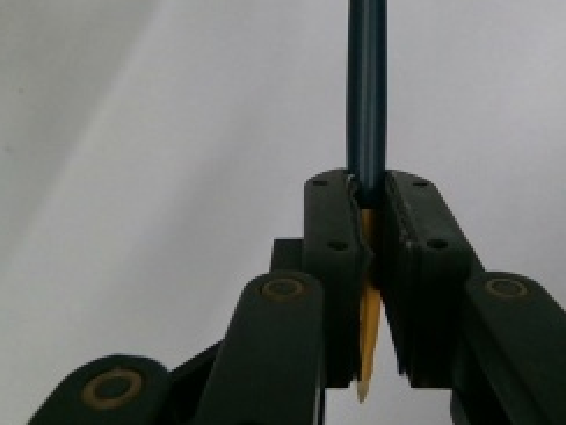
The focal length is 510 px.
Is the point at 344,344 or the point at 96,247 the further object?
the point at 96,247

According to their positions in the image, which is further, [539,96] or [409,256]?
[539,96]

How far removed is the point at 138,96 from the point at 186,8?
36 millimetres

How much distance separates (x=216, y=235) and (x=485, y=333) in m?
0.138

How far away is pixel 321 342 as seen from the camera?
2.48 inches

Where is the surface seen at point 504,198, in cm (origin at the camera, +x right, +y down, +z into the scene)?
(8.3, -0.5, 18.1)

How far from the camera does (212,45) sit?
7.20 inches

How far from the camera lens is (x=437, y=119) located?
180 millimetres

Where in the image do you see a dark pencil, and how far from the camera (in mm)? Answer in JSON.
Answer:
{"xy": [369, 56], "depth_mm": 90}

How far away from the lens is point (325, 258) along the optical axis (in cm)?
7.7

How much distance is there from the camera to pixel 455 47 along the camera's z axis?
17.6 centimetres

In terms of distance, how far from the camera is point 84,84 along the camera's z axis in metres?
0.188

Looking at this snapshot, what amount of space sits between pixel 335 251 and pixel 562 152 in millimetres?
141

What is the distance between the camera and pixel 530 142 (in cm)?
17.8

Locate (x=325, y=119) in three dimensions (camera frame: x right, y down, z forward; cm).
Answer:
(1.6, -3.4, 18.3)

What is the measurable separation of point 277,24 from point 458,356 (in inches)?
5.51

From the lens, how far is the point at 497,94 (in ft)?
0.580

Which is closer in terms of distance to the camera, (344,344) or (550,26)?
(344,344)
